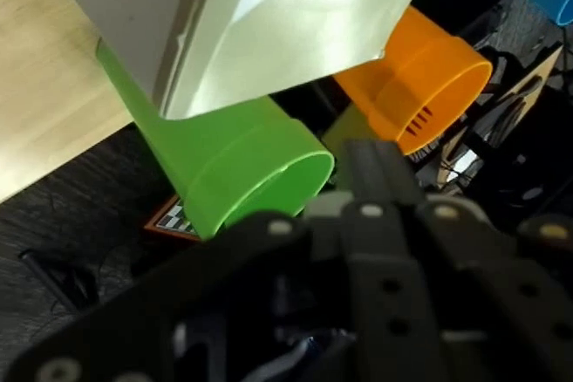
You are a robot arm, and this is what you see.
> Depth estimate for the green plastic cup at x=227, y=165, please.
33.2 cm.
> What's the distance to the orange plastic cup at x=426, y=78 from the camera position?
40.4 cm.
